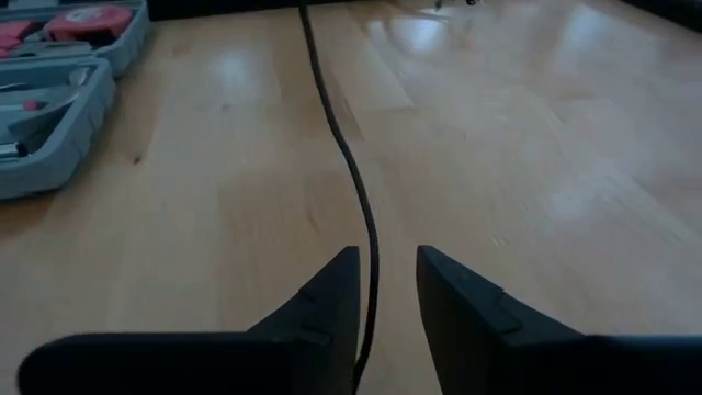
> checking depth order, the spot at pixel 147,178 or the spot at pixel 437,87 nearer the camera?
The spot at pixel 147,178.
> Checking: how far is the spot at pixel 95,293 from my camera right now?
Around 15 cm.
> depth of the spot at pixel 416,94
Looks like 25 cm.
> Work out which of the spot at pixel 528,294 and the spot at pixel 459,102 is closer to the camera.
Going with the spot at pixel 528,294.
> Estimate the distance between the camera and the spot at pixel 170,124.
Approximately 23 cm.
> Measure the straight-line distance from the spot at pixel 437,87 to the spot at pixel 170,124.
19 cm
